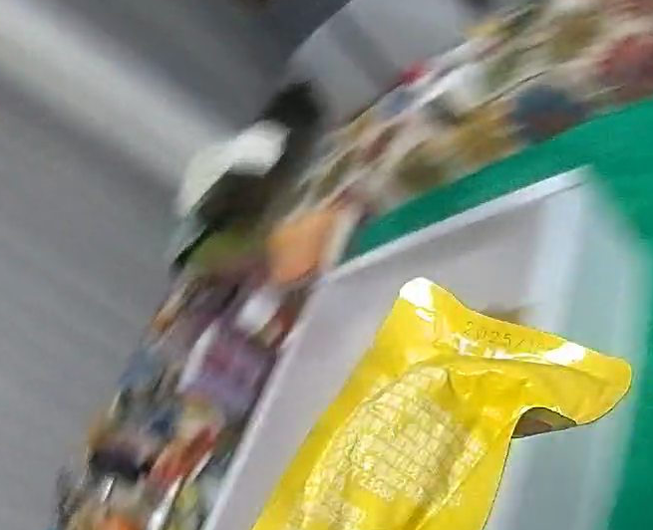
- Depth reading at pixel (15, 137)? Answer in m. No need to be exact.
- The depth of pixel (15, 137) is 2.4m.
- Report the depth difference of pixel (37, 247) with respect to pixel (176, 77). Answer in m. No need to be exact.
- The range offset of pixel (37, 247) beyond pixel (176, 77) is 0.5m.
- In this picture, how far from the camera is pixel (7, 527)? Answer in m. No need to be exact.
- Looking through the camera, pixel (7, 527) is about 2.1m away.
- How far does pixel (339, 127) lie from the point of view of this shot? Answer in m. No need to be exact.
- Pixel (339, 127) has a depth from the camera of 1.7m.
- Compare pixel (50, 61) with pixel (644, 81): which one is closer to the camera?
- The nearer to the camera, of pixel (50, 61) and pixel (644, 81), is pixel (644, 81).
- Pixel (15, 137) to pixel (7, 527), how far? Answer in m. No need to be exact.
- Pixel (15, 137) and pixel (7, 527) sit about 1.7m from each other.
